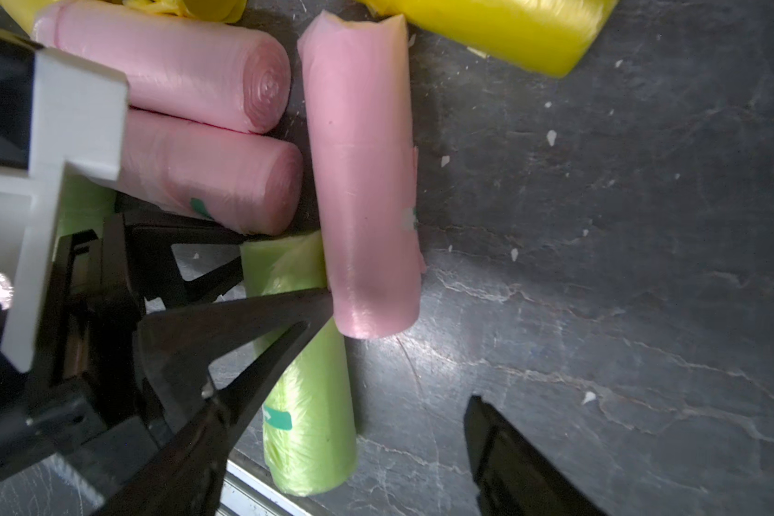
So how far away from us is the pink roll seen at (357, 176) in this picture (millimeters)? Use a full sentence.
Answer:
The distance from the camera to the pink roll seen at (357, 176) comes out to 142mm.
Tell me the horizontal and vertical moves to align the end effector with the pink roll seen at (357, 176). Give it in millimeters. Answer in a sentence.
Answer:
Depth aside, aligning with the pink roll seen at (357, 176) needs a move of 0mm right and 48mm up.
